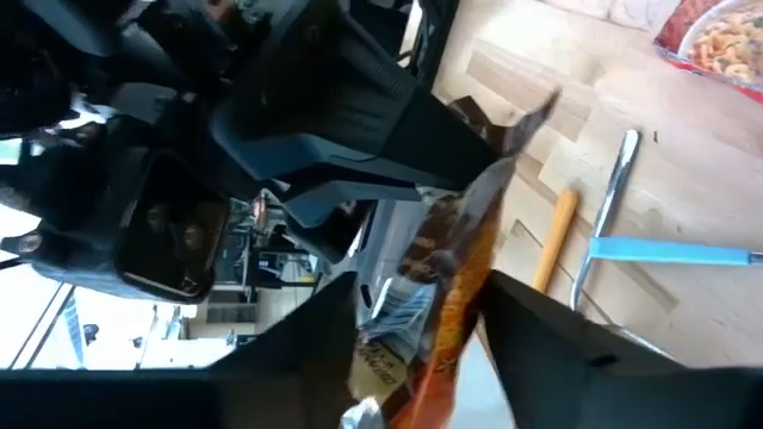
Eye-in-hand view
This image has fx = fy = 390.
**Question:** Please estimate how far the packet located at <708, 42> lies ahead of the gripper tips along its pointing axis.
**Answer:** approx. 12.0 cm

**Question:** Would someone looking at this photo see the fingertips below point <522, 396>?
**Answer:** no

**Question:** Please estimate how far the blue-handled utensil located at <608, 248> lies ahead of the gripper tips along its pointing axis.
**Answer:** approx. 14.4 cm

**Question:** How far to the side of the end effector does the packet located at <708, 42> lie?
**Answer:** right: 15.6 cm

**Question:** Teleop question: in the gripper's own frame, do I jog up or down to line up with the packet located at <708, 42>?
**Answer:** up

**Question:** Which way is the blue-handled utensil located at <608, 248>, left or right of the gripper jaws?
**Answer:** right

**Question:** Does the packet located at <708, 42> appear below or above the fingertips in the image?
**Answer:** above

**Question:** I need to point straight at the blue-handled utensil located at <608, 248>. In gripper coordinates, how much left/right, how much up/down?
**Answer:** right: 14.3 cm / down: 5.4 cm

